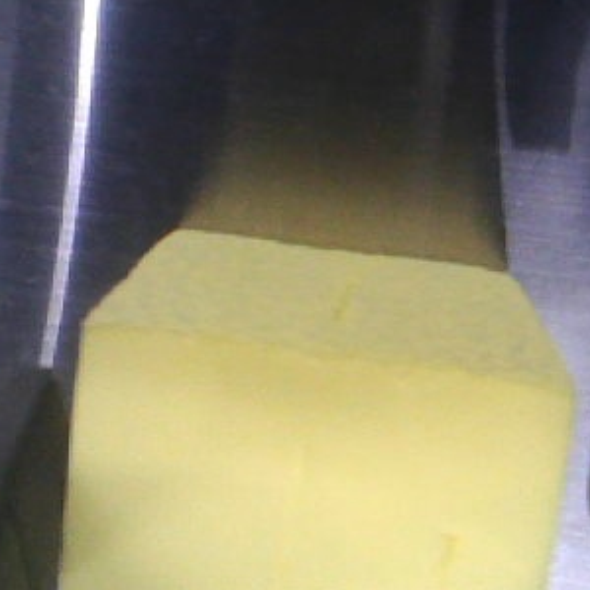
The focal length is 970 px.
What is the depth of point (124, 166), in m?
0.166
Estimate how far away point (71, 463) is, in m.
0.110
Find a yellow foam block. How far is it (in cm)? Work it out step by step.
Pixel: (321, 433)
Edge pixels: (72, 455), (560, 493)
Size in the image = √((560 - 72)² + (493 - 455)²) = 489 px
Real size ≈ 5.5 cm
Distance from the camera = focal length · real size / size in the image = 970 · 5.5 / 489 = 10.9 cm
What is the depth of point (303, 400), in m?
0.109
